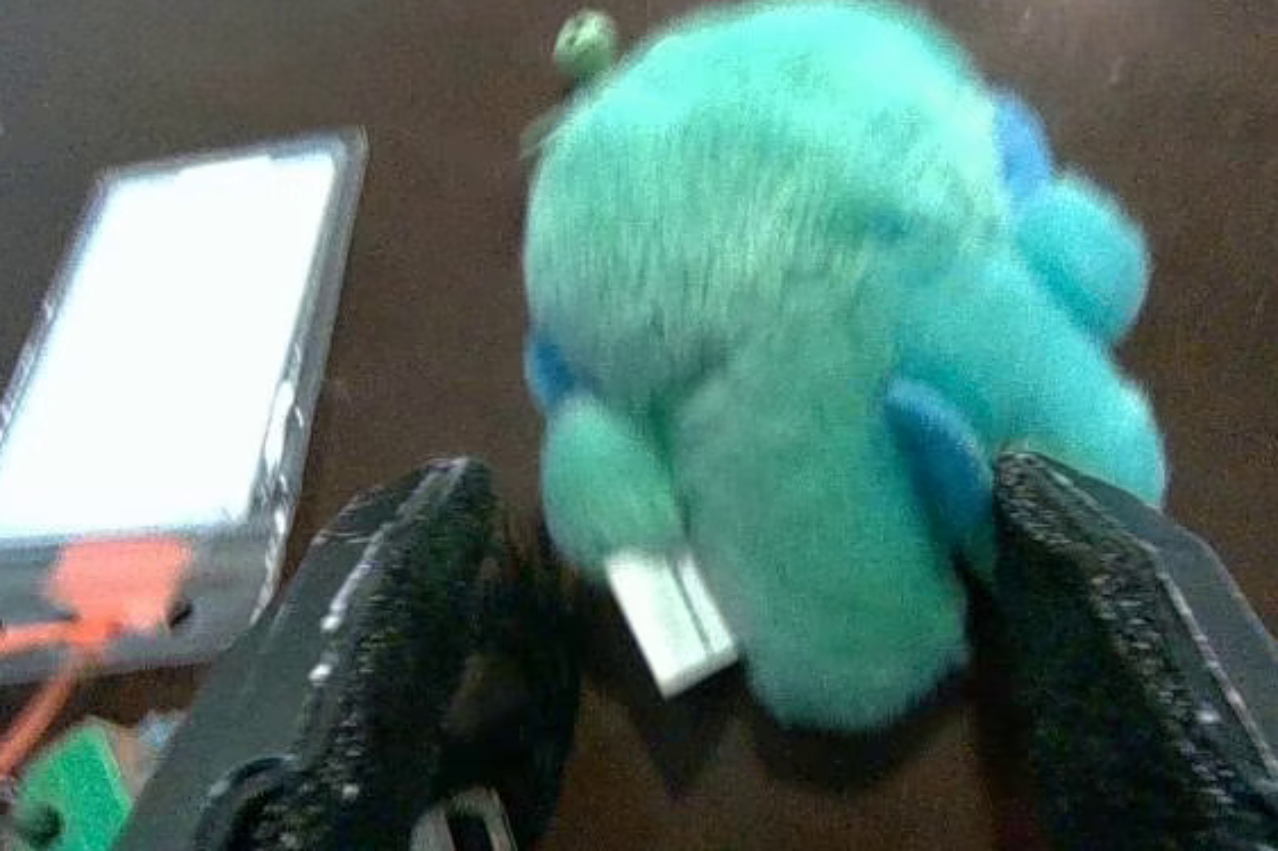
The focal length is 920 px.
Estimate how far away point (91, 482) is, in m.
0.166
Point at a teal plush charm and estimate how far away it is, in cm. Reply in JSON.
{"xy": [811, 312], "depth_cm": 10.4}
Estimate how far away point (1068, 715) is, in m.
0.083
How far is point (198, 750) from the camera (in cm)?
6.6
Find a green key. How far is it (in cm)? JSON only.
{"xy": [62, 813], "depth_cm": 13.9}
